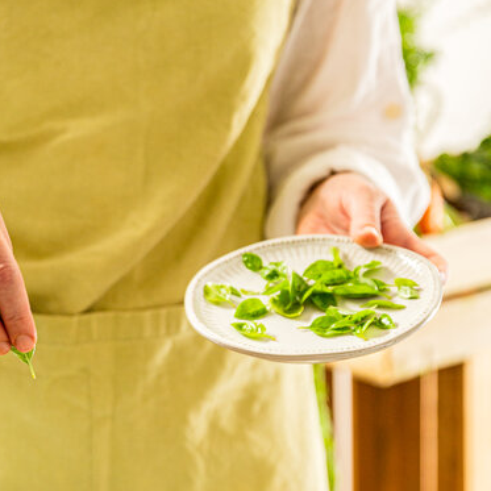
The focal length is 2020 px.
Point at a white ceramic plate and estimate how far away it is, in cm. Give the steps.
Location: (292, 328)
Endpoints: (184, 307), (440, 291)
Apparent span = √((440 − 184)² + (307 − 291)²) = 256 px
Actual span ≈ 16.3 cm
Depth = focal length × actual span ÷ apparent span = 2020 × 16.3 ÷ 256 = 128.6 cm
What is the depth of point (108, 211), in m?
1.435
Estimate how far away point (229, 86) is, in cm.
143.7
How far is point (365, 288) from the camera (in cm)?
130.0
